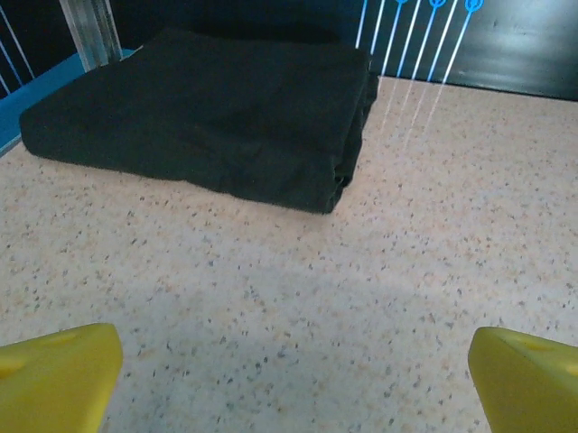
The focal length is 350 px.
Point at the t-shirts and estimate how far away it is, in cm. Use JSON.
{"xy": [208, 116], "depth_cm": 24.5}
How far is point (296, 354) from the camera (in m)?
0.17
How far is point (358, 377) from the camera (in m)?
0.17
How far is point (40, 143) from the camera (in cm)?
24.9
